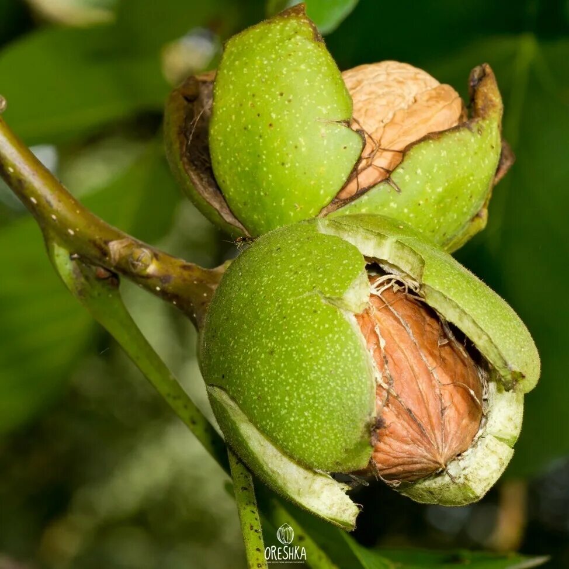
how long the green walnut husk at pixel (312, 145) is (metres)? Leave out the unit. 0.060
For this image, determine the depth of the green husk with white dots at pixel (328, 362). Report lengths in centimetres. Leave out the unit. 18.1
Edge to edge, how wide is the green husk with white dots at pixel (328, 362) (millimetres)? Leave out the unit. 49
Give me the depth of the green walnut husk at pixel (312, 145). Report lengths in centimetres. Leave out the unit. 20.4
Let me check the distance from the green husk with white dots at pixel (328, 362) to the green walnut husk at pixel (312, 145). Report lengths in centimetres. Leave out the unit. 4.3
